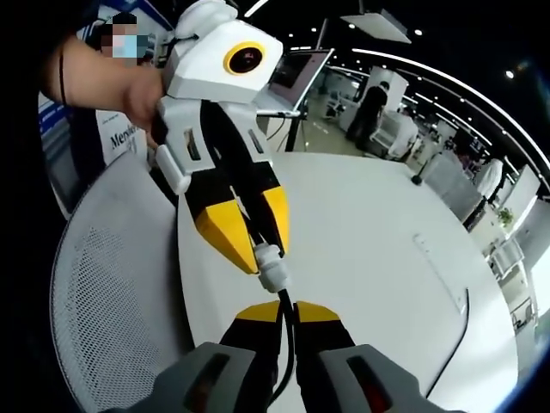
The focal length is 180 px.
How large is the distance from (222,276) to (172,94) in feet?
0.82

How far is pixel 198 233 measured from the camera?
305 millimetres

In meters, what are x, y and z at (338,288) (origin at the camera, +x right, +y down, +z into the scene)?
(0.096, 0.129, 0.284)

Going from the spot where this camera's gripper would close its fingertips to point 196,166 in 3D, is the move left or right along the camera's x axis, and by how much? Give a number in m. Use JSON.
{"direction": "left", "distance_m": 0.054}

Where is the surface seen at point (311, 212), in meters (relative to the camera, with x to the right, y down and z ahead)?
(0.066, -0.001, 0.408)

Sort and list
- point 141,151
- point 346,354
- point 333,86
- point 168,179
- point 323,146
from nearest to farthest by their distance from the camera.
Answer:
point 346,354 < point 168,179 < point 141,151 < point 323,146 < point 333,86

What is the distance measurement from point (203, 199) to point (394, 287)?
0.38m

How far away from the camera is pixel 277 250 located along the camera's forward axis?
11.5 centimetres

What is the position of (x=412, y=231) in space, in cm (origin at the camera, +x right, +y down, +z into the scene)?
(39.3, 5.4, 45.0)

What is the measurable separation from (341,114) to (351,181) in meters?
3.84

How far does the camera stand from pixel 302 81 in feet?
1.52

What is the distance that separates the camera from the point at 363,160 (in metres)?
0.74

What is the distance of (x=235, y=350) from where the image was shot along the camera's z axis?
0.167 feet

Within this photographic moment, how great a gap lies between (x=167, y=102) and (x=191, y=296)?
0.24 m

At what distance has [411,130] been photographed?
1.97 meters

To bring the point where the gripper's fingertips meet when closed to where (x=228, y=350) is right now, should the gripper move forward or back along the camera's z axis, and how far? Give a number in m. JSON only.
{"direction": "back", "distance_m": 0.075}

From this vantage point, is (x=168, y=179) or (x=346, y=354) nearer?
(x=346, y=354)

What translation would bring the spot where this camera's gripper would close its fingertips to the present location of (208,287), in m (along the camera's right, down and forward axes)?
(-0.115, 0.050, 0.115)

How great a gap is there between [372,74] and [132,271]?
17.747 ft

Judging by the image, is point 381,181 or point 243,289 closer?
point 243,289

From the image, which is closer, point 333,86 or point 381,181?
point 381,181

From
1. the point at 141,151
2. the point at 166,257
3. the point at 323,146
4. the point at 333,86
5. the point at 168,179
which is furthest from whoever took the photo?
the point at 333,86

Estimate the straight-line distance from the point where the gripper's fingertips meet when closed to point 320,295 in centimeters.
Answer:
17.1

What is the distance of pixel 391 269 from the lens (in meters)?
0.33

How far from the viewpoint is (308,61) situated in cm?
44.5

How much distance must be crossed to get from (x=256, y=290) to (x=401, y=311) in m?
0.28

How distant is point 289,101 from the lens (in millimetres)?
514
